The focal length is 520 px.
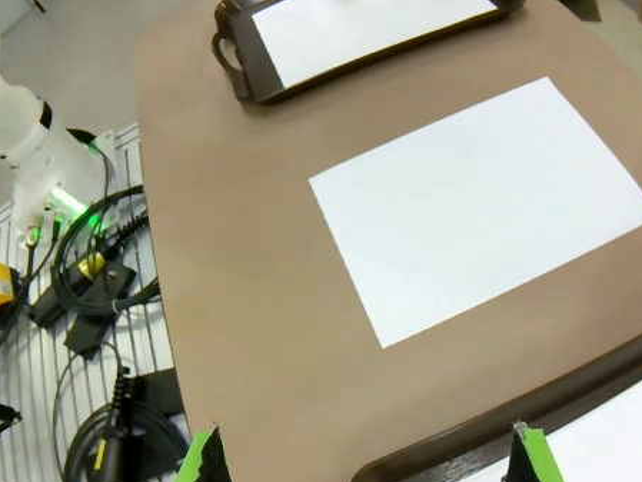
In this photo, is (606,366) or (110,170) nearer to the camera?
(606,366)

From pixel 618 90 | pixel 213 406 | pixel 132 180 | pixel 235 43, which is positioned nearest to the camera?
pixel 213 406

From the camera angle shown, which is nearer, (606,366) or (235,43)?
(606,366)

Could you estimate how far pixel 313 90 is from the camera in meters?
0.626

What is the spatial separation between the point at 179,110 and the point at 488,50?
0.414 metres

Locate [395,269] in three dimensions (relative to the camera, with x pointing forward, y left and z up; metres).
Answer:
(0.470, -0.068, -0.026)

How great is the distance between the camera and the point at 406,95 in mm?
578

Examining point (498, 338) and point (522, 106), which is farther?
point (522, 106)

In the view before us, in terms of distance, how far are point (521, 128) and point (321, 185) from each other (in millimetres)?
222

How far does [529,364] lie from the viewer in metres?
0.391

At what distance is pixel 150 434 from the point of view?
59.7 cm

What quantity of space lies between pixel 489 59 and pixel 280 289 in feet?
1.207

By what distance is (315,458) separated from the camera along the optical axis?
15.88 inches

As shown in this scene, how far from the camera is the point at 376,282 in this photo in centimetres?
46.9

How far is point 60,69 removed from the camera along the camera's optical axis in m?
2.768

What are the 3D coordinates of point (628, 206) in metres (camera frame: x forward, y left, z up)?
(0.432, -0.292, 0.039)

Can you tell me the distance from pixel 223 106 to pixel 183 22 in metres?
0.275

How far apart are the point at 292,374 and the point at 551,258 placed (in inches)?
10.05

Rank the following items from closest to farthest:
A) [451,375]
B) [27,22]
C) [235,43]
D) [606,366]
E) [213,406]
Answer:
[606,366] → [451,375] → [213,406] → [235,43] → [27,22]

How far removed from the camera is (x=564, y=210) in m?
0.450

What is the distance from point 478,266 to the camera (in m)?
0.448

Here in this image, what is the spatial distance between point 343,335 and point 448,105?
28.4 centimetres

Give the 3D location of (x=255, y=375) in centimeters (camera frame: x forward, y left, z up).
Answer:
(45.7, 6.1, -12.2)
